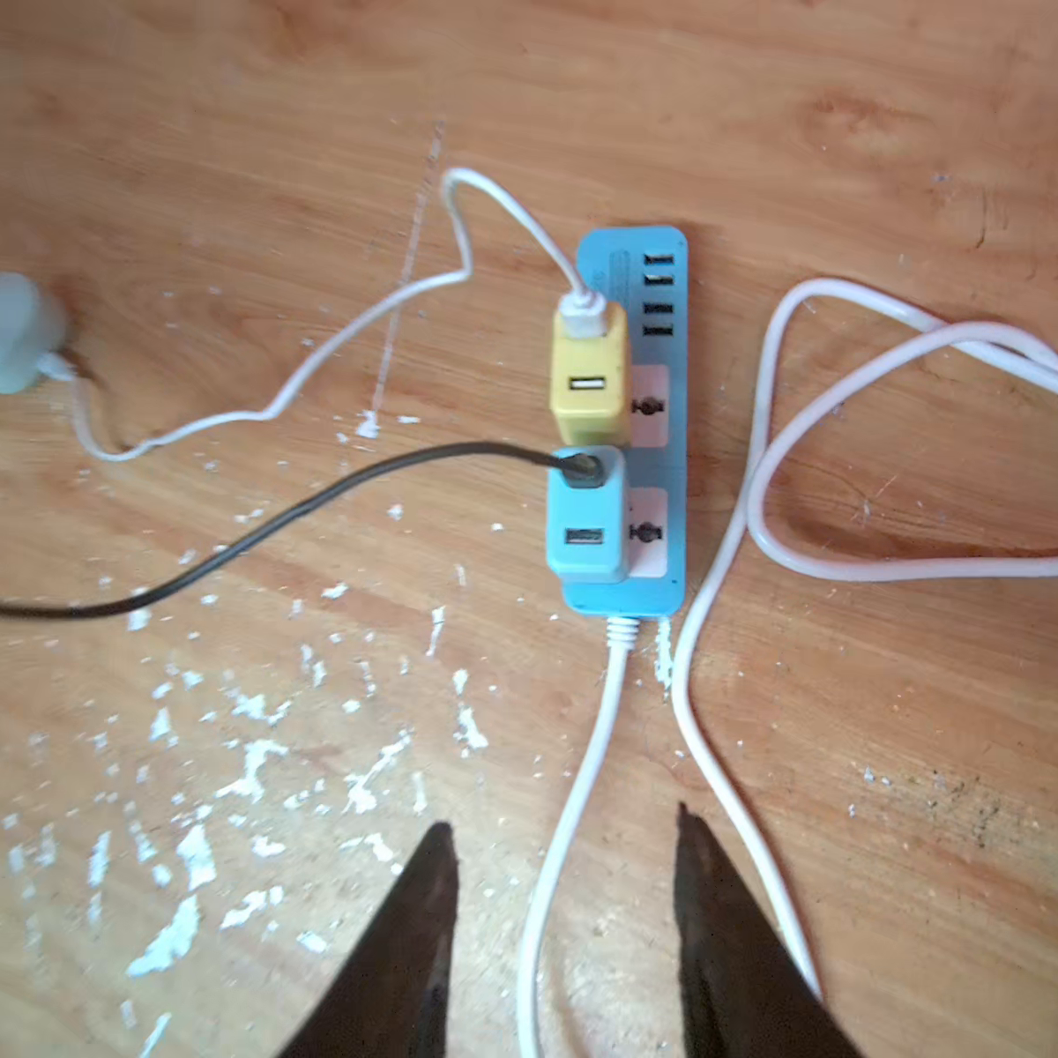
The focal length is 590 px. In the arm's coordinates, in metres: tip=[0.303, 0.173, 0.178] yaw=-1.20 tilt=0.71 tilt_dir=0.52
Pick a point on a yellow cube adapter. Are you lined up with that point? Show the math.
Yellow cube adapter: at (590, 361)
Going straight down, the gripper lands at: (622, 740)
Error right in the image: about -0.006 m
Error up in the image: about 0.125 m
Image right, in the arm's axes = (cos(yaw), sin(yaw)) = (cos(-1.20), sin(-1.20)) = (0.362, -0.932)
Image up, in the arm's axes = (-sin(yaw), cos(yaw)) = (0.932, 0.362)
Move = error right * image right + error up * image up = -0.006 * (0.362, -0.932) + 0.125 * (0.932, 0.362) = (0.114, 0.051) m
New position = tip + move = (0.303, 0.173) + (0.114, 0.051) = (0.417, 0.224) m
Distance to move = sqrt(0.114^2 + 0.051^2) = 0.125 m
Lined up (within 0.02 m)? 0.125 >= 0.02, so no
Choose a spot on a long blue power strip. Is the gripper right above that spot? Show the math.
Long blue power strip: at (630, 262)
Going straight down, the gripper lands at: (622, 740)
Error right in the image: about 0.007 m
Error up in the image: about 0.190 m
Image right, in the arm's axes = (cos(yaw), sin(yaw)) = (cos(-1.20), sin(-1.20)) = (0.362, -0.932)
Image up, in the arm's axes = (-sin(yaw), cos(yaw)) = (0.932, 0.362)
Move = error right * image right + error up * image up = 0.007 * (0.362, -0.932) + 0.190 * (0.932, 0.362) = (0.180, 0.062) m
New position = tip + move = (0.303, 0.173) + (0.180, 0.062) = (0.483, 0.235) m
Distance to move = sqrt(0.180^2 + 0.062^2) = 0.190 m
Lined up (within 0.02 m)? 0.190 >= 0.02, so no
